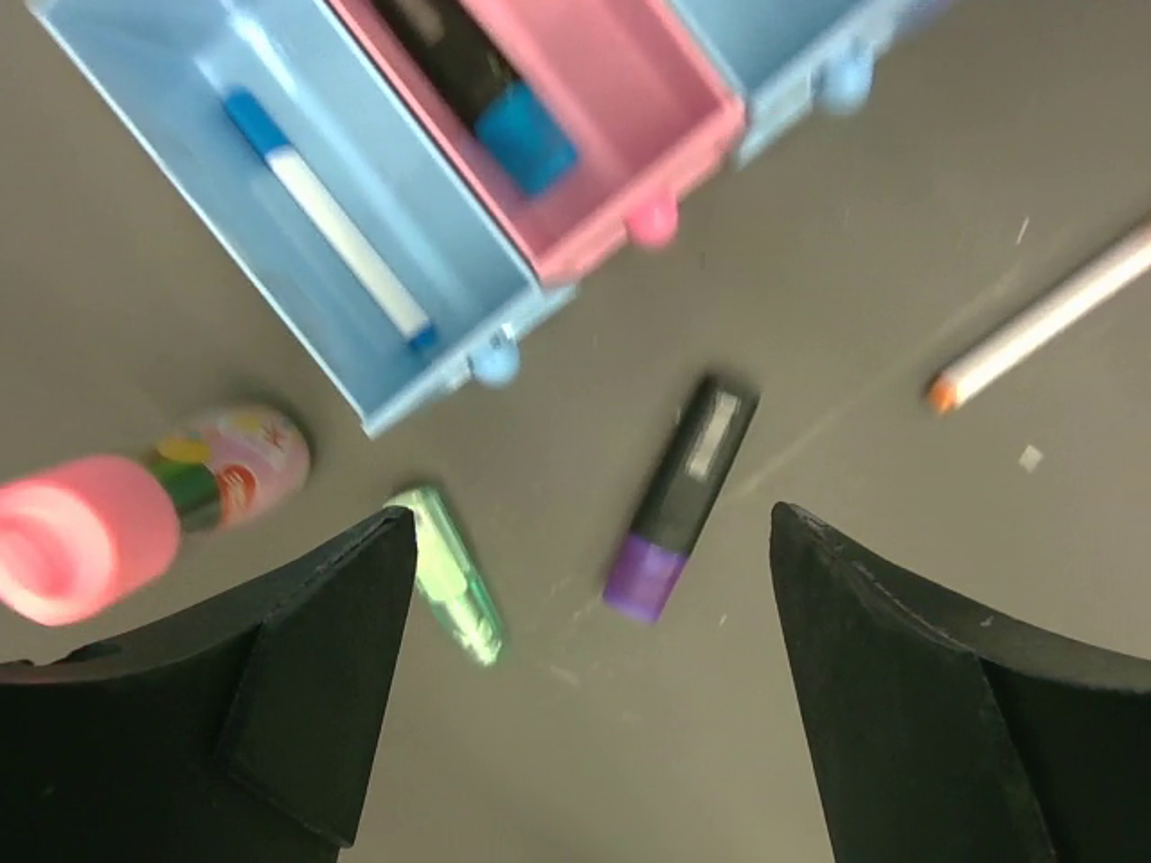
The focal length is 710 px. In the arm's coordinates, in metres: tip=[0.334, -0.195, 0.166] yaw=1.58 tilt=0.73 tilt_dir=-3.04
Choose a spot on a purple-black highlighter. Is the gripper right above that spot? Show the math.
Purple-black highlighter: at (696, 459)
Where the gripper would land: (625, 429)
Gap right in the image ≈ 0.029 m
Gap up in the image ≈ -0.011 m
Image right, in the arm's axes = (cos(yaw), sin(yaw)) = (cos(1.58), sin(1.58)) = (-0.009, 1.000)
Image up, in the arm's axes = (-sin(yaw), cos(yaw)) = (-1.000, -0.009)
Move = gap right × image right + gap up × image up = 0.029 × (-0.009, 1.000) + (-0.011) × (-1.000, -0.009) = (0.011, 0.029) m
New position = tip + move = (0.334, -0.195) + (0.011, 0.029) = (0.345, -0.166) m
Length of the move = √(0.011² + 0.029²) = 0.031 m
Lined up (within 0.02 m)? 0.031 ≥ 0.02, so no
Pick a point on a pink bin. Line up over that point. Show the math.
Pink bin: at (617, 71)
Where the gripper would land: (625, 429)
Gap right in the image ≈ -0.002 m
Gap up in the image ≈ 0.137 m
Image right, in the arm's axes = (cos(yaw), sin(yaw)) = (cos(1.58), sin(1.58)) = (-0.009, 1.000)
Image up, in the arm's axes = (-sin(yaw), cos(yaw)) = (-1.000, -0.009)
Move = gap right × image right + gap up × image up = -0.002 × (-0.009, 1.000) + 0.137 × (-1.000, -0.009) = (-0.137, -0.003) m
New position = tip + move = (0.334, -0.195) + (-0.137, -0.003) = (0.197, -0.198) m
Length of the move = √((-0.137)² + (-0.003)²) = 0.137 m
Lined up to begin with (within 0.02 m)? 0.137 ≥ 0.02, so no
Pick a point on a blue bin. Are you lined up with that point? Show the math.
Blue bin: at (162, 62)
Where the gripper would land: (625, 429)
Gap right in the image ≈ -0.168 m
Gap up in the image ≈ 0.141 m
Image right, in the arm's axes = (cos(yaw), sin(yaw)) = (cos(1.58), sin(1.58)) = (-0.009, 1.000)
Image up, in the arm's axes = (-sin(yaw), cos(yaw)) = (-1.000, -0.009)
Move = gap right × image right + gap up × image up = -0.168 × (-0.009, 1.000) + 0.141 × (-1.000, -0.009) = (-0.139, -0.169) m
New position = tip + move = (0.334, -0.195) + (-0.139, -0.169) = (0.195, -0.364) m
Length of the move = √((-0.139)² + (-0.169)²) = 0.219 m
Lined up (within 0.02 m)? 0.219 ≥ 0.02, so no
